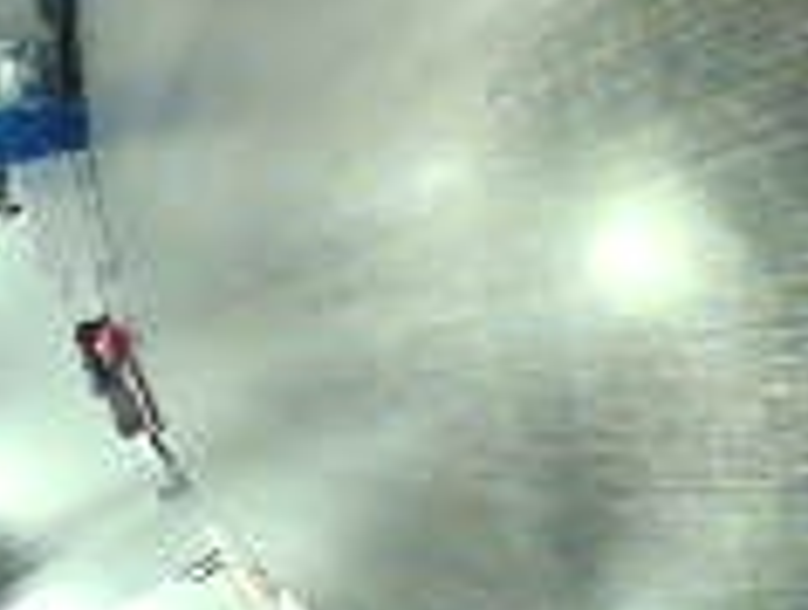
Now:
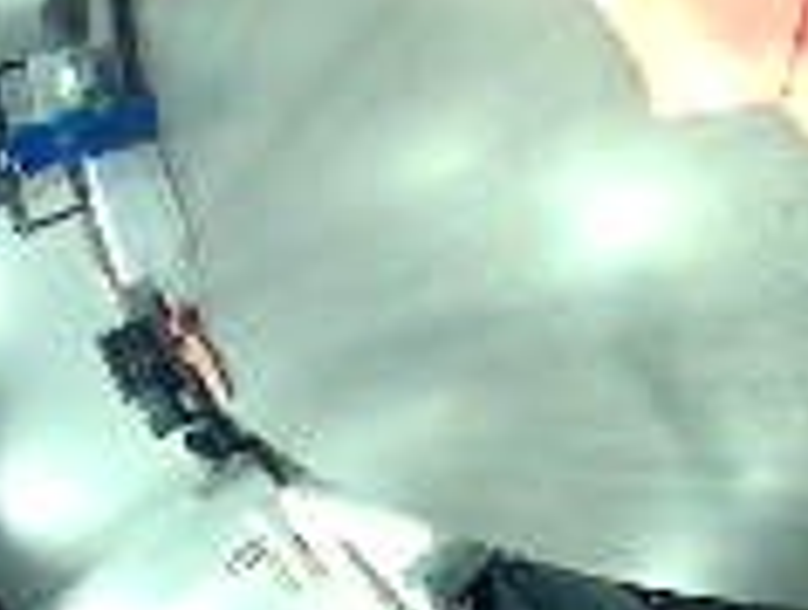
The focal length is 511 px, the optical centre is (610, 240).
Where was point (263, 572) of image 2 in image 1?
[219, 584]
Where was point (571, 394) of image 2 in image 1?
[434, 598]
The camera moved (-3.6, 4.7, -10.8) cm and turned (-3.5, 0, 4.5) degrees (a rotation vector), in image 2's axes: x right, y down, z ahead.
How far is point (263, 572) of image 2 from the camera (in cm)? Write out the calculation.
Match in image 1: (219, 584)
Lens distortion: too large to triangulate
Depth by eye ≈ 306.0 cm
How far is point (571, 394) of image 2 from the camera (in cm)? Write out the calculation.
Match in image 1: (434, 598)
Lens distortion: too large to triangulate
Depth by eye ≈ 28.8 cm
